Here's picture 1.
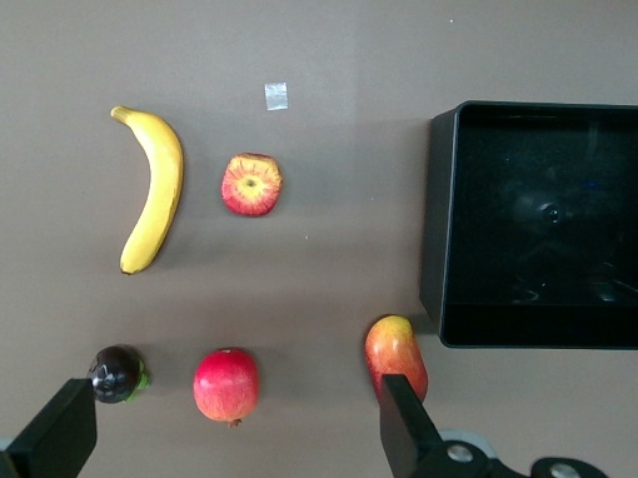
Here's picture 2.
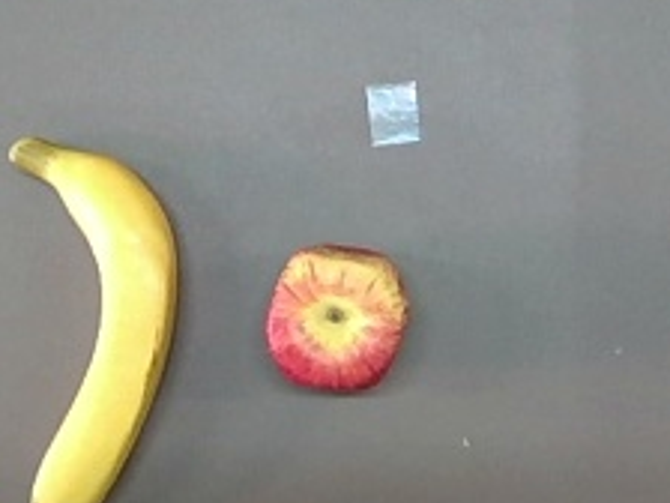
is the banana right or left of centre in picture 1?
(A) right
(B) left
B

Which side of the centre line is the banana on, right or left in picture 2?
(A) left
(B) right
A

